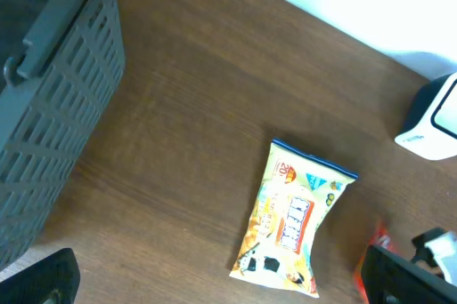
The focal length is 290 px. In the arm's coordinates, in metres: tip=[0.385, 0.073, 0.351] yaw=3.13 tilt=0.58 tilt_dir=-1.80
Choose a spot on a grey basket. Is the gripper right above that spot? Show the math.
Grey basket: pixel (4, 182)
Where the gripper would land: (189, 207)
Offset right in the picture ~ -0.158 m
Offset up in the picture ~ 0.029 m
Picture right, in the arm's axes = (cos(yaw), sin(yaw)) = (cos(3.13), sin(3.13)) = (-1.000, 0.012)
Picture up, in the arm's axes = (-sin(yaw), cos(yaw)) = (-0.012, -1.000)
Move = offset right * picture right + offset up * picture up = -0.158 * (-1.000, 0.012) + 0.029 * (-0.012, -1.000) = (0.158, -0.031) m
Goal = tip + move = (0.385, 0.073) + (0.158, -0.031) = (0.543, 0.042) m
Length of the move = sqrt(0.158**2 + (-0.031)**2) = 0.161 m
Lined up (within 0.02 m)? 0.161 >= 0.02, so no
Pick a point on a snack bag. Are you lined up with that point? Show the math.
Snack bag: pixel (306, 181)
Where the gripper would land: (189, 207)
Offset right in the picture ~ 0.172 m
Offset up in the picture ~ 0.040 m
Picture right, in the arm's axes = (cos(yaw), sin(yaw)) = (cos(3.13), sin(3.13)) = (-1.000, 0.012)
Picture up, in the arm's axes = (-sin(yaw), cos(yaw)) = (-0.012, -1.000)
Move = offset right * picture right + offset up * picture up = 0.172 * (-1.000, 0.012) + 0.040 * (-0.012, -1.000) = (-0.172, -0.038) m
Goal = tip + move = (0.385, 0.073) + (-0.172, -0.038) = (0.213, 0.035) m
Length of the move = sqrt((-0.172)**2 + (-0.038)**2) = 0.176 m
Lined up (within 0.02 m)? 0.176 >= 0.02, so no
